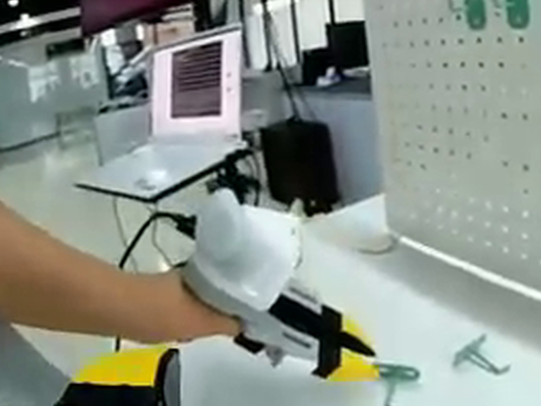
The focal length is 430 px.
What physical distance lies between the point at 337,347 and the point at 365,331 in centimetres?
11.1

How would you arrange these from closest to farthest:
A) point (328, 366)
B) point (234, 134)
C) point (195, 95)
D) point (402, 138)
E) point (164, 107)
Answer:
point (328, 366), point (402, 138), point (234, 134), point (195, 95), point (164, 107)

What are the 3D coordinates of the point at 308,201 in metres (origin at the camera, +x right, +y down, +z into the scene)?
(0.240, -0.006, 2.747)

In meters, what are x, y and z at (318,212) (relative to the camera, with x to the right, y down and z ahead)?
(0.306, 0.059, 2.758)

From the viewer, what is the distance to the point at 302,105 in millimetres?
2897

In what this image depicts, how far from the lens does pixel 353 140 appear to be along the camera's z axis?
2484 mm

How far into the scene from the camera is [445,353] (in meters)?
0.38

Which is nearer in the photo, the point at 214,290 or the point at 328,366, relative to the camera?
the point at 214,290

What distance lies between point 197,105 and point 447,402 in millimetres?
782

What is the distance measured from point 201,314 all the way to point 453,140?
0.33m

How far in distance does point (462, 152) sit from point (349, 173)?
2198 millimetres

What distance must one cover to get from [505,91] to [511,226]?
149 mm

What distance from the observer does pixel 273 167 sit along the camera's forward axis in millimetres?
2953

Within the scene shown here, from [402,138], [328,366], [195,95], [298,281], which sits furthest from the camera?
[195,95]

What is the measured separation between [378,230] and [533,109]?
352mm

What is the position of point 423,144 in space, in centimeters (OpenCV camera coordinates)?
(18.7, -7.1, 50.6)

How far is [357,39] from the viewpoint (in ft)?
9.38

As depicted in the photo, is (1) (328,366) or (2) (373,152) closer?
(1) (328,366)

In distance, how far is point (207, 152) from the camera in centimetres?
86.9

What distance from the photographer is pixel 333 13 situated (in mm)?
4832

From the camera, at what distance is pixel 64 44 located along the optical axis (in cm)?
523.4

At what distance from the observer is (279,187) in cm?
298.2
